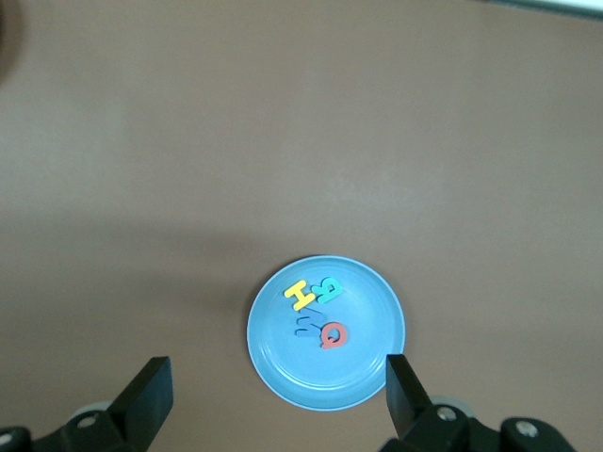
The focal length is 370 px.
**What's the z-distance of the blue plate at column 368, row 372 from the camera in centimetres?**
Roughly 46.6 centimetres.

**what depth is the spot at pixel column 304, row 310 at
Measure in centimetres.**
Roughly 46.9 centimetres.

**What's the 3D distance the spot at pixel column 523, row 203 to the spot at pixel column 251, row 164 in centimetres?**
Roughly 35.9 centimetres.

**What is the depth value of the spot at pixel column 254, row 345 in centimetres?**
Roughly 45.8 centimetres.

